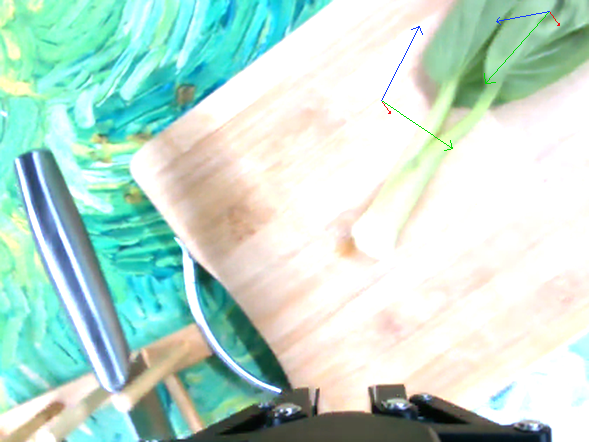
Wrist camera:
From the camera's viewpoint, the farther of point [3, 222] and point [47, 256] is point [3, 222].
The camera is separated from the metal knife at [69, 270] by 303 millimetres.
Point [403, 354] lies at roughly 364 millimetres from the camera.
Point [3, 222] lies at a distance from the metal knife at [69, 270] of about 125 millimetres.
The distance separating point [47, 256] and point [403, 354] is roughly 196 millimetres.
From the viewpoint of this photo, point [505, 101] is 340 millimetres away.
